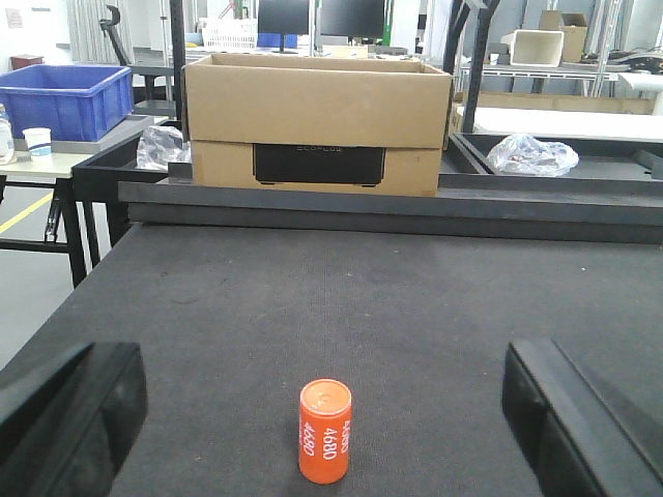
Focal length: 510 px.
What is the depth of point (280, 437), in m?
0.506
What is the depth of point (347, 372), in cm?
60.1
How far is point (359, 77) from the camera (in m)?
0.882
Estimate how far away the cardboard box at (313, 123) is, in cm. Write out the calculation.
Physical size ≈ 45.2 cm
Edge pixels: (189, 118), (443, 129)
Size in pixels = sqrt((443 - 189)^2 + (129 - 118)^2) = 254 px
Distance = focal length * physical size / size in pixels = 510 * 45.2 / 254 = 90.8 cm
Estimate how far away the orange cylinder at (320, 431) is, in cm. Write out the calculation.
Physical size ≈ 4.3 cm
Edge pixels: (300, 431), (350, 432)
Size in pixels = sqrt((350 - 300)^2 + (432 - 431)^2) = 50 px
Distance = focal length * physical size / size in pixels = 510 * 4.3 / 50 = 43.9 cm
